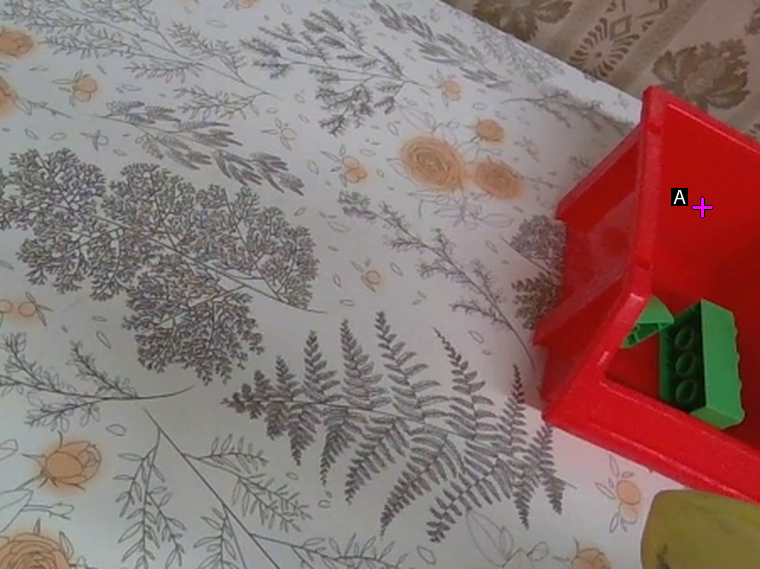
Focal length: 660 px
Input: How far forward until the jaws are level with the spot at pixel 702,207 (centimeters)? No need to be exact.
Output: roughly 28 cm
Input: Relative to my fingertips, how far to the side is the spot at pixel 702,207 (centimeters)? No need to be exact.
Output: right 22 cm
